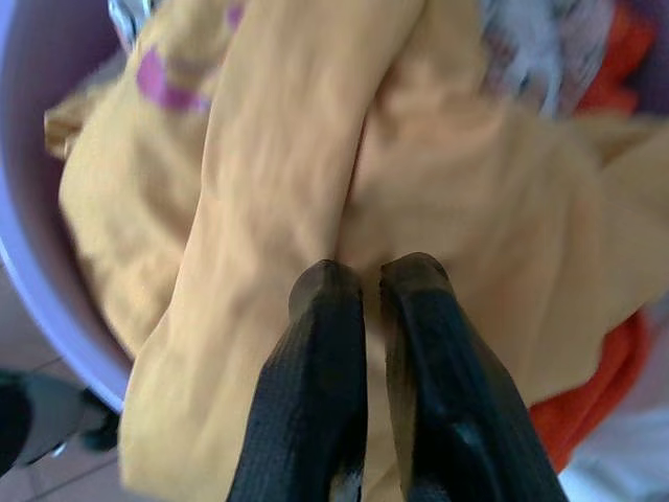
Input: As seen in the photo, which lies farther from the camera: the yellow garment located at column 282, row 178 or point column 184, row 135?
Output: point column 184, row 135
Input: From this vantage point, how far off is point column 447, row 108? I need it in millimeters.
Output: 99 mm
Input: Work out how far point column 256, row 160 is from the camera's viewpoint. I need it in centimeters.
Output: 11.0 cm
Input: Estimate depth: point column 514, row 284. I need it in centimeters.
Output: 10.8 cm
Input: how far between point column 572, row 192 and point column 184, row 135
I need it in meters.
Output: 0.115 m
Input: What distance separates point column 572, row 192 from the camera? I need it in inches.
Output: 4.5 in
